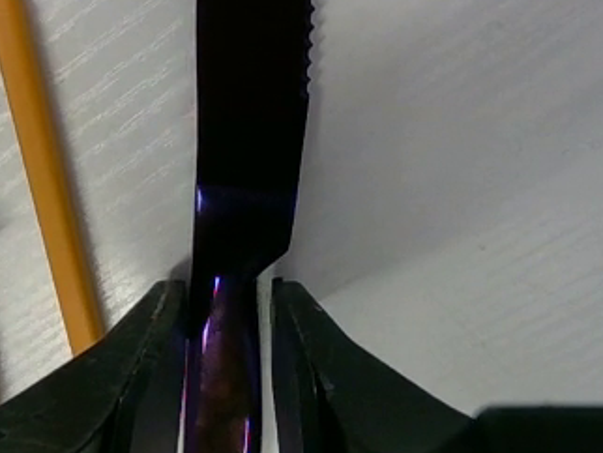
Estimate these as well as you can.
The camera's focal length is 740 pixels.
the surface at 564,126 depth value (mm):
136
sensor-to-surface at 594,57 distance (mm):
130
the surface at 382,36 camera range (mm):
125
estimated depth of the surface at 564,156 (mm):
139
the surface at 394,90 observed depth (mm):
130
the surface at 573,210 distance from lens (mm):
144
d(the surface at 564,126, the surface at 594,57) (mm):
13
